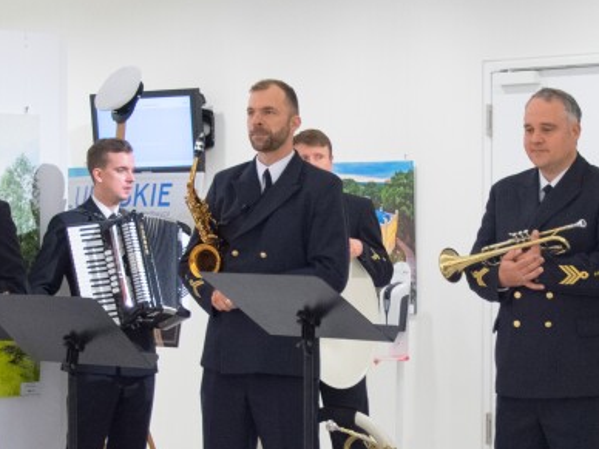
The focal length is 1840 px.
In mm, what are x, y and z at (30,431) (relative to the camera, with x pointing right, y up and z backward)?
(-1195, -921, -8267)

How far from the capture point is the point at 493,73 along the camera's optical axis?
992cm

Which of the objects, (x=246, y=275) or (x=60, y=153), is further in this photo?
(x=60, y=153)

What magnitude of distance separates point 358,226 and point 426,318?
2445mm

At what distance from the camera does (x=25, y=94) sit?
27.3 ft

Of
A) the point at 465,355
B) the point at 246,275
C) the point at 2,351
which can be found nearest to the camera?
the point at 246,275

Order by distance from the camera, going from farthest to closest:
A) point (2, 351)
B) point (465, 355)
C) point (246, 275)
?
1. point (465, 355)
2. point (2, 351)
3. point (246, 275)

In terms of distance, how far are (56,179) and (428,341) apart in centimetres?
277

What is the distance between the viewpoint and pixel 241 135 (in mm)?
11248

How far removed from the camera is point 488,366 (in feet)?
32.5

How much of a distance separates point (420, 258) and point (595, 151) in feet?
4.31

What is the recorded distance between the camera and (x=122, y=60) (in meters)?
12.1

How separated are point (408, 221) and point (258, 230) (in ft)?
13.3

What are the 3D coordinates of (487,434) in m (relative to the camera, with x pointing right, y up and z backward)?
(1.02, -1.14, -9.95)

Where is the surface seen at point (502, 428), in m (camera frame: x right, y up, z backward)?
(0.69, -0.69, -6.19)

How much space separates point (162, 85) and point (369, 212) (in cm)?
412

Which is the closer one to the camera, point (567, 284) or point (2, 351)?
point (567, 284)

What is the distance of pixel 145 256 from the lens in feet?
24.8

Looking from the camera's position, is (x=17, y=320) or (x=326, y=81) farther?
(x=326, y=81)

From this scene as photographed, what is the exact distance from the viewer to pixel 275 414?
20.7 ft

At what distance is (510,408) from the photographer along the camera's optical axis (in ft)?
20.2

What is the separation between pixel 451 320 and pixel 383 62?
5.09 feet

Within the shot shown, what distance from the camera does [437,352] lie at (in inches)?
401
